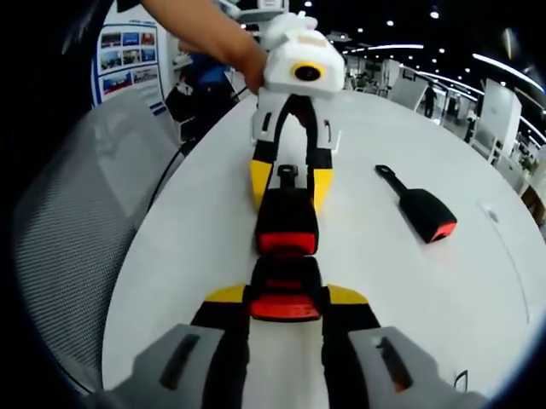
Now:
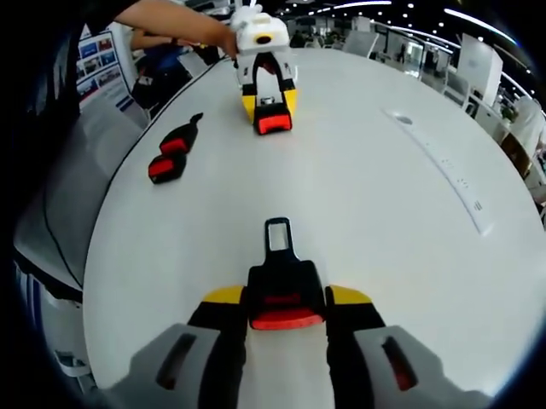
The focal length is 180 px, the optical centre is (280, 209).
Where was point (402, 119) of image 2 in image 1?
[490, 215]
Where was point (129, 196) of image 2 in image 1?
[178, 308]
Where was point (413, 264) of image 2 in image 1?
out of view
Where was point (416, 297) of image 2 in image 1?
out of view
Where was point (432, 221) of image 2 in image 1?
out of view
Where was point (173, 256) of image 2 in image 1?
out of view
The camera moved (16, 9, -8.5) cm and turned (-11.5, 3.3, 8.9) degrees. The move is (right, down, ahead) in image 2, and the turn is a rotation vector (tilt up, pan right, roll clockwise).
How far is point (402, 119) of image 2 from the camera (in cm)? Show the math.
In image 1: (490, 215)
Lens distortion: too large to triangulate
Depth by eye: about 25.9 cm
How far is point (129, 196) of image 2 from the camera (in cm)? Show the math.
In image 1: (178, 308)
Lens distortion: too large to triangulate
Depth by eye: about 20.9 cm
